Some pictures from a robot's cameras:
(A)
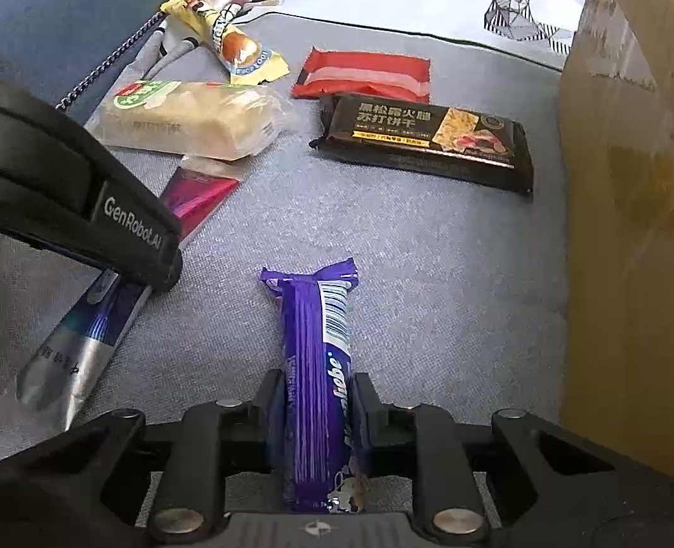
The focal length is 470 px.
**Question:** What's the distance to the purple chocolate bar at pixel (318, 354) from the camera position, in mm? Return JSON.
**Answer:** {"result_mm": 137}

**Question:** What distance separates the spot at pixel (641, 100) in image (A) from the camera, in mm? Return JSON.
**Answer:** {"result_mm": 133}

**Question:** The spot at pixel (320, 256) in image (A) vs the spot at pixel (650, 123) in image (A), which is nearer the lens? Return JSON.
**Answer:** {"result": "spot at pixel (650, 123) in image (A)"}

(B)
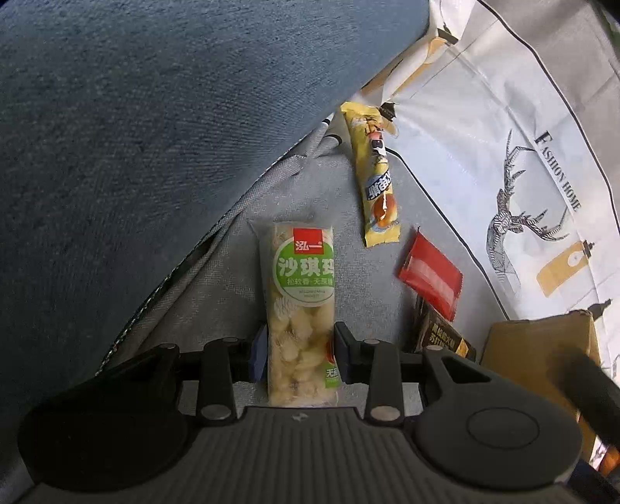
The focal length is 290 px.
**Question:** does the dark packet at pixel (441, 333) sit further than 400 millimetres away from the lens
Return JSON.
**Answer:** {"result": false}

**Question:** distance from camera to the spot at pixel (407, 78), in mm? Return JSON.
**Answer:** {"result_mm": 223}

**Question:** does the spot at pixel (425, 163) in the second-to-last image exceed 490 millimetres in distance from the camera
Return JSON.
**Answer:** {"result": false}

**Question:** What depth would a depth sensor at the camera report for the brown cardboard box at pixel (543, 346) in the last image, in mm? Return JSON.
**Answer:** {"result_mm": 204}

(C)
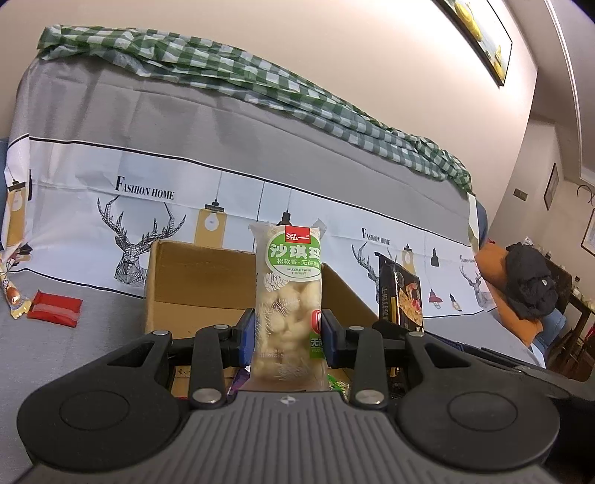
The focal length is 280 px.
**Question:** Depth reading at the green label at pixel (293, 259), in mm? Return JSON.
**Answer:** {"result_mm": 163}

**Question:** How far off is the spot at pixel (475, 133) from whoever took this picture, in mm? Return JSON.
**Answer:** {"result_mm": 1140}

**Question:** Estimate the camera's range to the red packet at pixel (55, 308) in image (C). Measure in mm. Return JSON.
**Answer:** {"result_mm": 276}

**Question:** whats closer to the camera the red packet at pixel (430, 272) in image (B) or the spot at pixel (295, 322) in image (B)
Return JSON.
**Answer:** {"result": "spot at pixel (295, 322) in image (B)"}

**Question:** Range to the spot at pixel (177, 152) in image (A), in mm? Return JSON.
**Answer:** {"result_mm": 244}

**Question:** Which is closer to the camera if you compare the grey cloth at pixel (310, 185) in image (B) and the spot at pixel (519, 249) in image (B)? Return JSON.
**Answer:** {"result": "grey cloth at pixel (310, 185) in image (B)"}

